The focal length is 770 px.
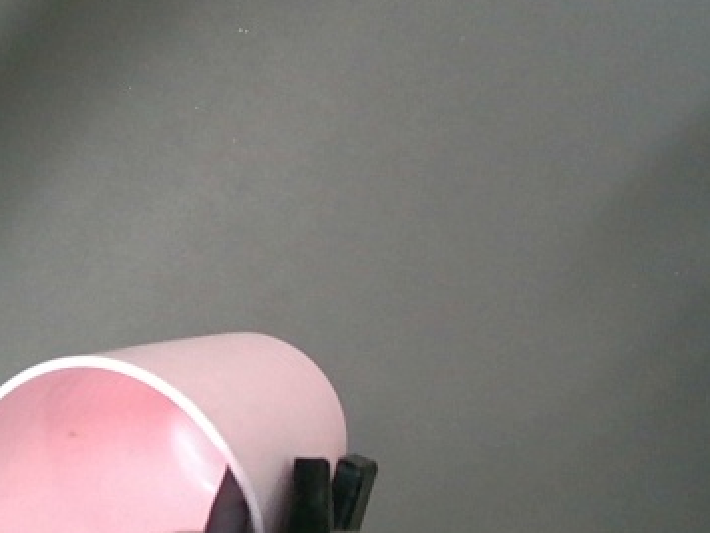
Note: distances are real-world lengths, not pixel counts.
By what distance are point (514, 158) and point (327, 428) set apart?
1.255ft

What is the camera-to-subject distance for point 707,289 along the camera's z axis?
1.766 feet

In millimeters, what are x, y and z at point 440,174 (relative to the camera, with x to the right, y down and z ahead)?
(61, -66, 555)

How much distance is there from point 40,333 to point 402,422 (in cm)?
32.5

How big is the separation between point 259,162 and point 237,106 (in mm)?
45

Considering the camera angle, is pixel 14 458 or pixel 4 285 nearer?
pixel 14 458

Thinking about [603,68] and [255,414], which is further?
[603,68]

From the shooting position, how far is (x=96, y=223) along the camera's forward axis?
626mm

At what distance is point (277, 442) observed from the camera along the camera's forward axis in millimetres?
163

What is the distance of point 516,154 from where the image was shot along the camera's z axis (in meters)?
0.541

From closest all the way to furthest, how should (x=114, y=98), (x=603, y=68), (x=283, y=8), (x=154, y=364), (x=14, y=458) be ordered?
(x=154, y=364)
(x=14, y=458)
(x=603, y=68)
(x=283, y=8)
(x=114, y=98)

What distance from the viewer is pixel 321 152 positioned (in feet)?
1.869

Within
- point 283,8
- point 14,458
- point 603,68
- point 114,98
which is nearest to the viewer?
point 14,458

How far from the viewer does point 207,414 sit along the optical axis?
0.143m

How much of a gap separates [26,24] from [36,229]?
16.8cm

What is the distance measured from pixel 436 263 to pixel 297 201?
0.114 metres

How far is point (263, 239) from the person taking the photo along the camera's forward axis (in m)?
0.598

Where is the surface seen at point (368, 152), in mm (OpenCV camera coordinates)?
(10, -84, 562)

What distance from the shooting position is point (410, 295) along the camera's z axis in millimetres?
585

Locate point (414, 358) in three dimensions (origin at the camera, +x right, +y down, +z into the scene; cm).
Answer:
(4.5, 7.1, 59.7)

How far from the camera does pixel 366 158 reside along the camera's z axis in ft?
1.851

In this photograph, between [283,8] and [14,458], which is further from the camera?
[283,8]

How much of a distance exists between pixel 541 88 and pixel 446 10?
8.4 centimetres
